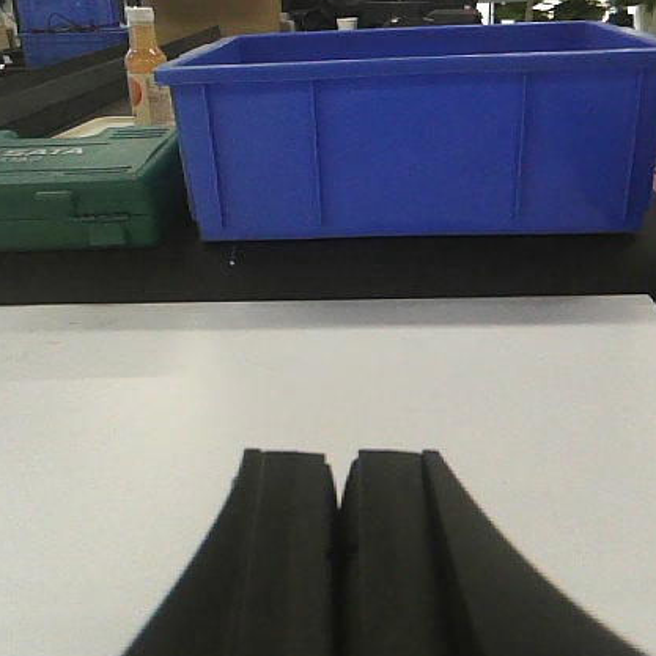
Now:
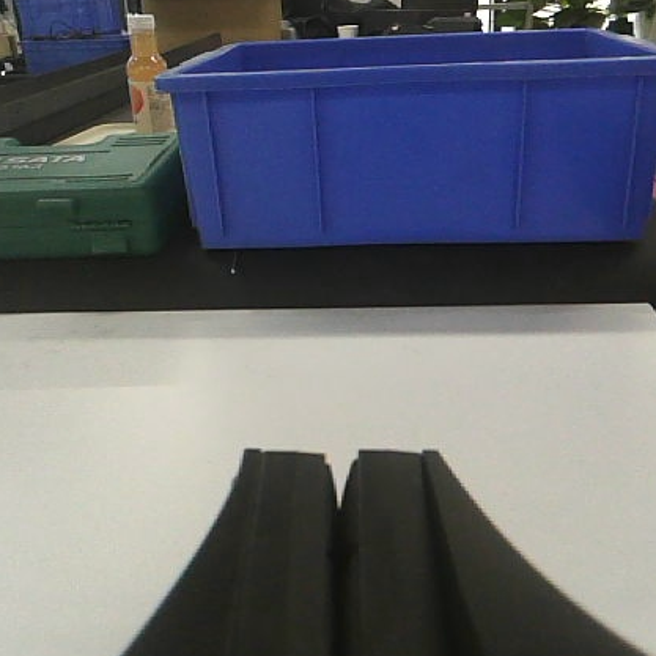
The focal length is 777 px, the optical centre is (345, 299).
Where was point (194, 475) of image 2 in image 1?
[193, 467]
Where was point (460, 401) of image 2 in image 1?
[459, 393]
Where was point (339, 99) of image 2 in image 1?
[338, 91]
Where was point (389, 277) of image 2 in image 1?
[388, 270]
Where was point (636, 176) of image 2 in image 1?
[636, 168]
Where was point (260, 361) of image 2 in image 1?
[259, 353]
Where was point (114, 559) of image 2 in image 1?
[113, 550]
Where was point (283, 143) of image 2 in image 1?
[283, 135]
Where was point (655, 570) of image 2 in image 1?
[654, 561]
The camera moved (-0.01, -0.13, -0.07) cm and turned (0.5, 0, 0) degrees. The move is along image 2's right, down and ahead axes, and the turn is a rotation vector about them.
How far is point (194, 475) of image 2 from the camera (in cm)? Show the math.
Match in image 1: (193, 467)
Lens distortion: small
Without the rotation = (193, 467) rotated by (-0.5, 0, 0) degrees = (193, 474)
Disparity in x = 193 - 194 = -1 px, too small to triangulate
Estimated depth ≈ 50.5 cm
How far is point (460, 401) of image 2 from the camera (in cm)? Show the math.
Match in image 1: (459, 393)
Lens distortion: small
Without the rotation = (459, 393) rotated by (-0.5, 0, 0) degrees = (459, 400)
Disparity in x = 459 - 460 = -1 px, too small to triangulate
Estimated depth ≈ 57.4 cm
